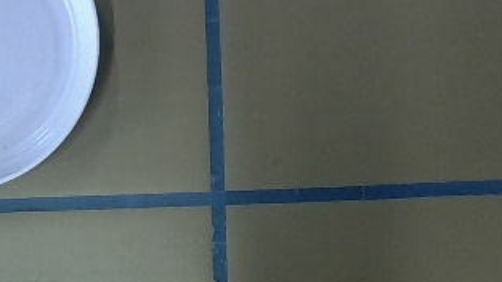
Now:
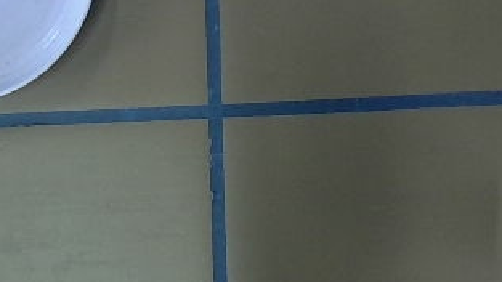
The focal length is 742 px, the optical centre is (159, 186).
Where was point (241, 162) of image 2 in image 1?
[244, 251]
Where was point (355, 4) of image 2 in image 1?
[361, 90]
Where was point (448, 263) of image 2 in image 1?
out of view
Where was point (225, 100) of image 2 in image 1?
[228, 187]
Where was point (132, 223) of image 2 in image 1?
out of view
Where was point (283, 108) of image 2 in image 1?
[287, 195]
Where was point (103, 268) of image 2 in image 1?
out of view
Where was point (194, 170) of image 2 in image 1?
[197, 259]
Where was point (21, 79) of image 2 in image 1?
[19, 167]
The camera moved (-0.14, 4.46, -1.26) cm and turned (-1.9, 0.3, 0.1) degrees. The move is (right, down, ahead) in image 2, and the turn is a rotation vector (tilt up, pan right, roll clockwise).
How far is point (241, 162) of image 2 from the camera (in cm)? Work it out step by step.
Match in image 1: (244, 251)
Lens distortion: small
Without the rotation = (244, 251) rotated by (1.9, -0.3, -0.1) degrees = (240, 226)
Parallax in y = 226 - 162 = 64 px
Pixels from centre = 226 - 186 = 40 px
Depth = (focal length * move down - pixels from centre * move ahead) / parallax = (742 * 4.46 - 40 * (-1.26)) / 64 = (3309.32 - (-50.4)) / 64 = 3359.72 / 64 = 52.5 cm
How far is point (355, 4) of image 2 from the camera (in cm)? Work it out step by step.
Match in image 1: (361, 90)
Lens distortion: small
Without the rotation = (361, 90) rotated by (1.9, -0.3, -0.1) degrees = (358, 65)
Parallax in y = 65 - 4 = 61 px
Pixels from centre = 65 - 186 = -121 px
Depth = (focal length * move down - pixels from centre * move ahead) / parallax = (742 * 4.46 - (-121) * (-1.26)) / 61 = (3309.32 - 152.46) / 61 = 3156.86 / 61 = 51.8 cm
